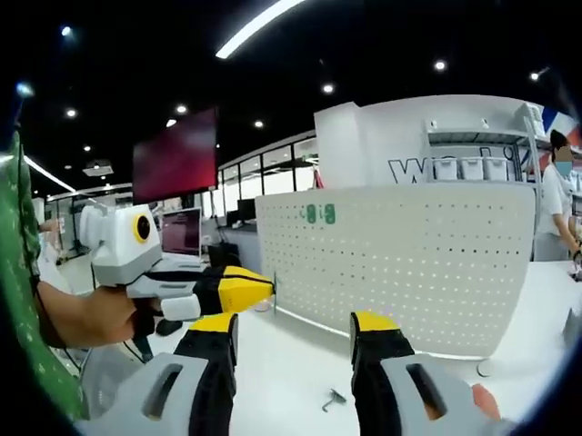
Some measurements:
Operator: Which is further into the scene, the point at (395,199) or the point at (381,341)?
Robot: Probably the point at (395,199).
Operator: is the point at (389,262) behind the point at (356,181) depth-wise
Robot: No.
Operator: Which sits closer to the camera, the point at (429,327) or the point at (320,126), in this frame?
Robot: That would be the point at (429,327).
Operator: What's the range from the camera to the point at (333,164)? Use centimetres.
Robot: It's about 274.5 cm away.
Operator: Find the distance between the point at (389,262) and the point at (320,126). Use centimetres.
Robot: It's about 295.2 cm.
